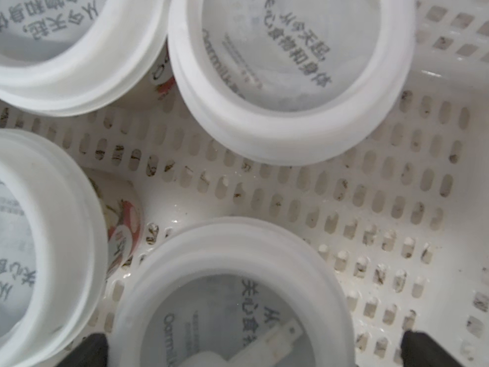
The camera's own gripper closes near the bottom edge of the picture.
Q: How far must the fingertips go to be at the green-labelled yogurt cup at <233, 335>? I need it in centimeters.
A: It's 0.9 centimetres.
